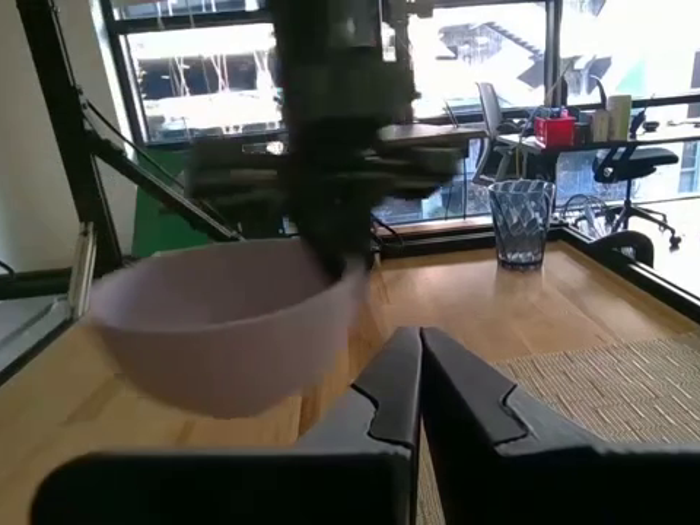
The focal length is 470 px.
Which has more distance from the camera: the spot at 393,187 or the spot at 654,403?
A) the spot at 654,403
B) the spot at 393,187
Answer: A) the spot at 654,403
What's the distance to the spot at 617,76 from the camera position?
A) 167 cm
B) 323 cm
C) 86 cm
Answer: B) 323 cm
the depth at the spot at 219,70?
A) 1167 cm
B) 328 cm
C) 618 cm
Answer: B) 328 cm
